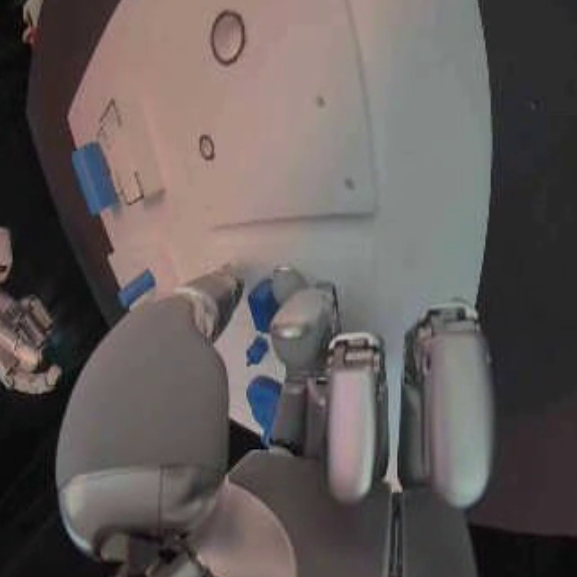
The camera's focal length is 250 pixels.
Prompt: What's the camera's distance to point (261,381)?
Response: Roughly 21.9 cm.

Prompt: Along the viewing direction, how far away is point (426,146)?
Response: Roughly 8.6 cm.

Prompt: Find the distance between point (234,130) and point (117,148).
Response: Roughly 12.0 cm.

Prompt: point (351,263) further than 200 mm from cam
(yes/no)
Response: No.

